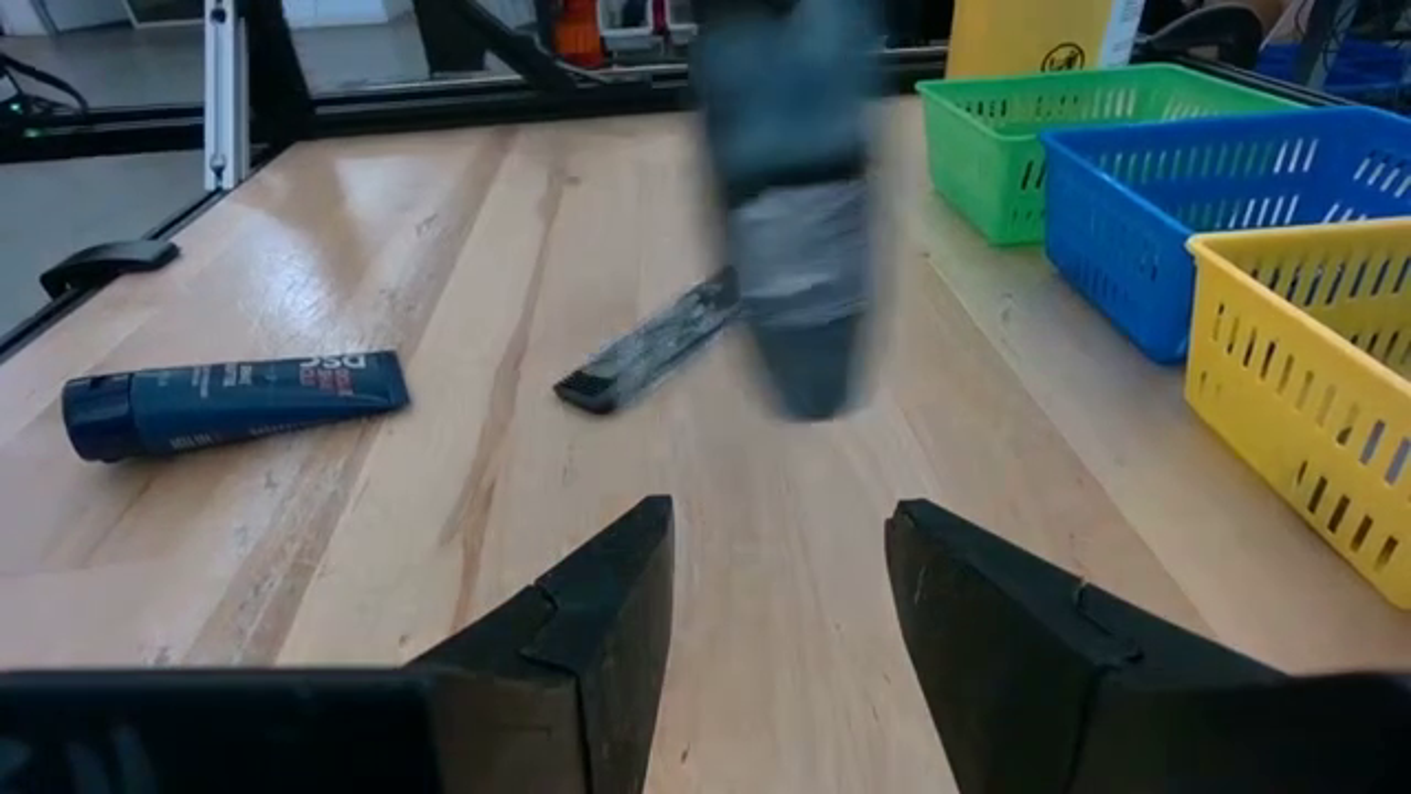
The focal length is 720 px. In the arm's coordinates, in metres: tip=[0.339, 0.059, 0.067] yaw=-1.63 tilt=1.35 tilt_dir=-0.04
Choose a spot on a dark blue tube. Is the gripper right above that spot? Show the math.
Dark blue tube: at (148, 411)
Going straight down, the gripper lands at: (791, 786)
Gap right in the picture ≈ -0.199 m
Gap up in the picture ≈ 0.113 m
Picture right, in the arm's axes = (cos(yaw), sin(yaw)) = (cos(-1.63), sin(-1.63)) = (-0.059, -0.998)
Picture up, in the arm's axes = (-sin(yaw), cos(yaw)) = (0.998, -0.059)
Move = gap right · picture right + gap up · picture up = -0.199 · (-0.059, -0.998) + 0.113 · (0.998, -0.059) = (0.125, 0.192) m
Target = tip + move = (0.339, 0.059) + (0.125, 0.192) = (0.464, 0.251) m
Distance to move = √(0.125² + 0.192²) = 0.229 m
Lined up (within 0.02 m)? 0.229 ≥ 0.02, so no
